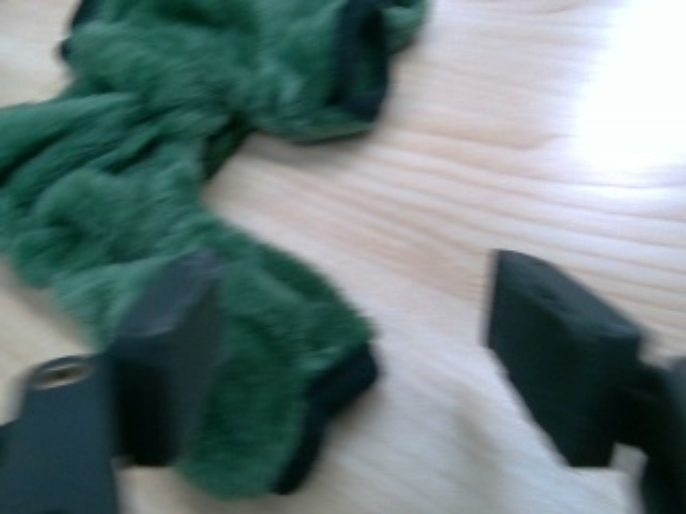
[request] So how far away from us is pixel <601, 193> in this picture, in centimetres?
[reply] 16.5 centimetres
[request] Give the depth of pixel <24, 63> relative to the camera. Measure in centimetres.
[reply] 25.8 centimetres
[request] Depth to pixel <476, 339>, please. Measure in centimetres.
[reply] 13.8 centimetres
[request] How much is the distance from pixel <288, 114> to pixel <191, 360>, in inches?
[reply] 5.0 inches
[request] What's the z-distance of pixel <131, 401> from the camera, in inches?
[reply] 2.6 inches
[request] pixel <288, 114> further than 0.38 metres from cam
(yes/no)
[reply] No
